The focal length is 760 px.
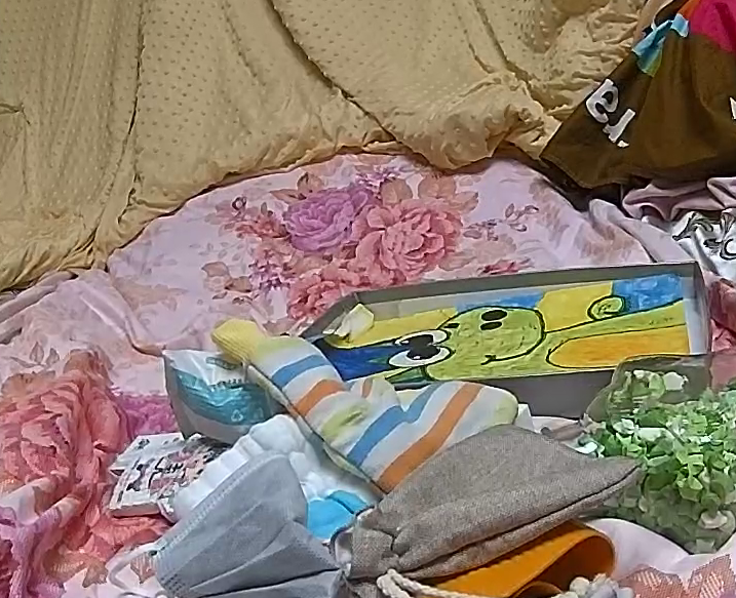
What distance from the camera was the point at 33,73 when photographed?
1306 mm

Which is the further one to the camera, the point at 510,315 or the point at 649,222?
the point at 649,222

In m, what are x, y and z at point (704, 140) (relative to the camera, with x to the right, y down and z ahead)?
(0.361, -0.192, 0.782)

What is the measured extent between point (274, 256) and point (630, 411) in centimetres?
63.2

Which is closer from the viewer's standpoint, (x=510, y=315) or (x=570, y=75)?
(x=510, y=315)

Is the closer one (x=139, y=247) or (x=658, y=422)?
(x=658, y=422)

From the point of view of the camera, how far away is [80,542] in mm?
423

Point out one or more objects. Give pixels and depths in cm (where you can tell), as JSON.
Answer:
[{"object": "crayon drawing", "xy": [517, 340], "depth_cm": 66.3}, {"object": "small printed card", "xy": [158, 473], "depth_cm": 45.8}, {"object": "striped sock", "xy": [374, 422], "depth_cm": 39.6}, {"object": "tan drawstring pouch", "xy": [487, 514], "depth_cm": 31.5}, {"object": "orange cloth", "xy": [548, 575]}, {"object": "grey face mask", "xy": [250, 555], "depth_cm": 31.2}]

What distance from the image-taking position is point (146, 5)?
1.21 metres

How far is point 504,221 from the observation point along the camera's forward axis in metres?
0.96

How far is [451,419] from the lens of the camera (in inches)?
16.23

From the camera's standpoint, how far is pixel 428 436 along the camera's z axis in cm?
39.7

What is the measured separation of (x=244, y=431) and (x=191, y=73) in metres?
0.89

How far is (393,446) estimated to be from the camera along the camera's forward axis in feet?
1.26

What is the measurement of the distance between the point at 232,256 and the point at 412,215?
23.5 cm

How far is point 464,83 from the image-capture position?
3.732 feet

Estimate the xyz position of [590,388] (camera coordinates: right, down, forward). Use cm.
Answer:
(14.5, 5.6, 48.0)

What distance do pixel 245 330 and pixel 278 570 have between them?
18.5 cm
